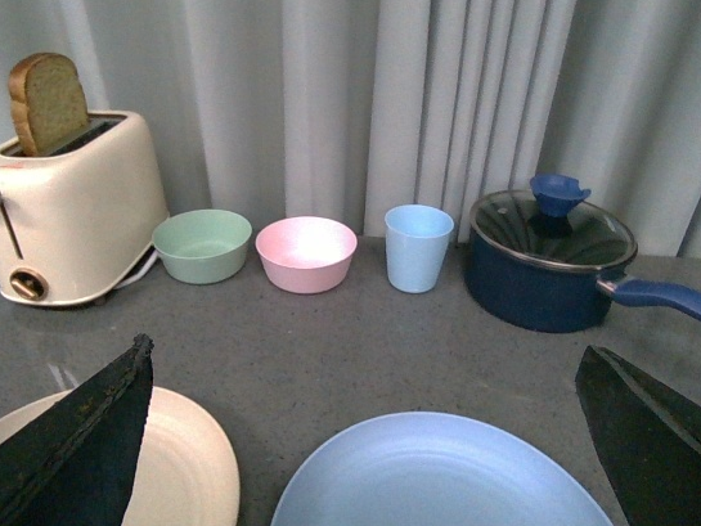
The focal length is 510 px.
| the light blue plate at (403, 480) lateral position vs fingertips | Right by 53 mm |
| the cream plate at (183, 506) alignment move from the gripper axis | Left by 102 mm and down by 259 mm |
| the light blue plate at (403, 480) up/down from approach axis (gripper frame) | Down by 266 mm |
| the light blue plate at (403, 480) depth (from camera) | 373 mm |
